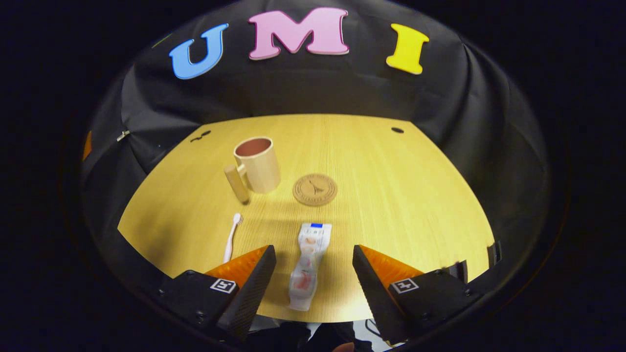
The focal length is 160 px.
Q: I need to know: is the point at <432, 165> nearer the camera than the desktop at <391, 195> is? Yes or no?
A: No
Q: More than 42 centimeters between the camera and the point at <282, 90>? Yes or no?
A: Yes
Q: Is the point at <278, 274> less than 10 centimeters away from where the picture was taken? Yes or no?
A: No
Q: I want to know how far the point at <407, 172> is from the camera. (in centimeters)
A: 34.3
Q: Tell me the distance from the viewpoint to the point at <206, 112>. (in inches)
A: 23.1
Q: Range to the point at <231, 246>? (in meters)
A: 0.223
